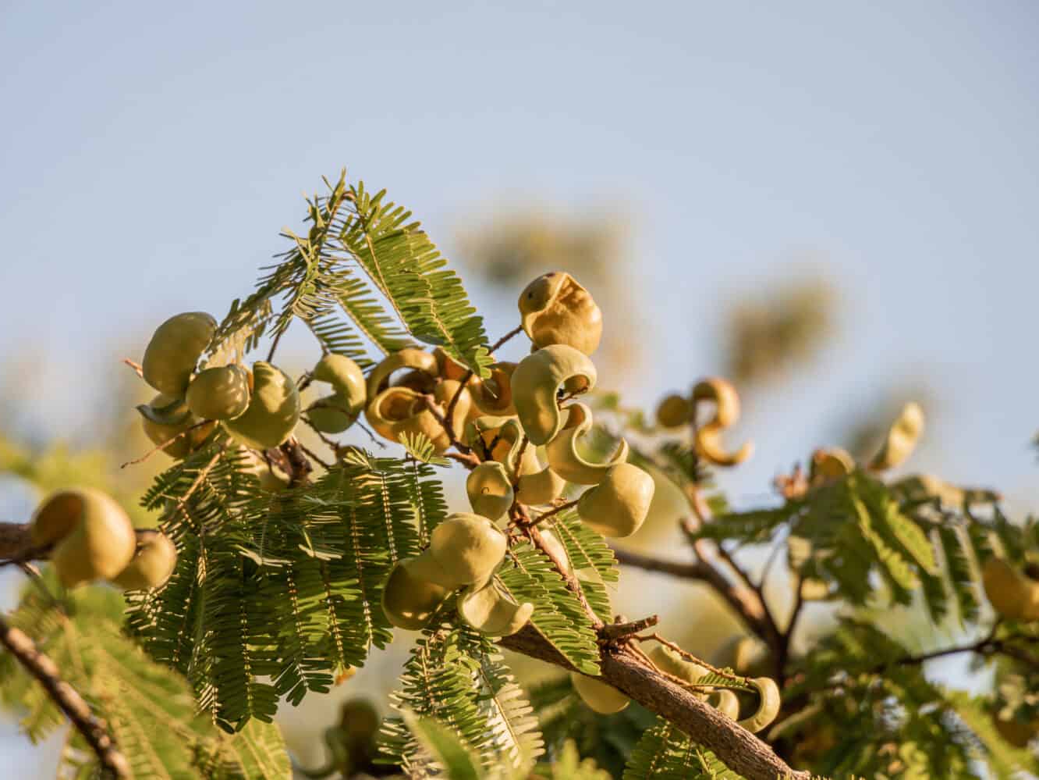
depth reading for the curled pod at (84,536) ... 56.4 centimetres
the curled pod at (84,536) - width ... 3.3 centimetres
